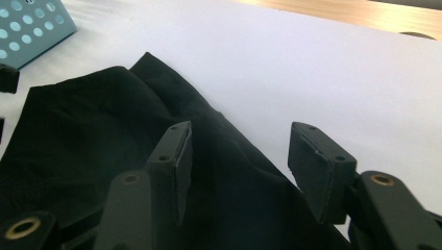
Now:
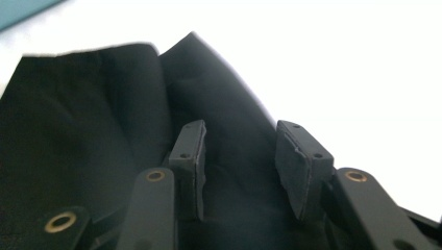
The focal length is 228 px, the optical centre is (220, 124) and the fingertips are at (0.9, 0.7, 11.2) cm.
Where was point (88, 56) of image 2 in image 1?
[80, 80]
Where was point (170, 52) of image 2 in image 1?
[136, 66]
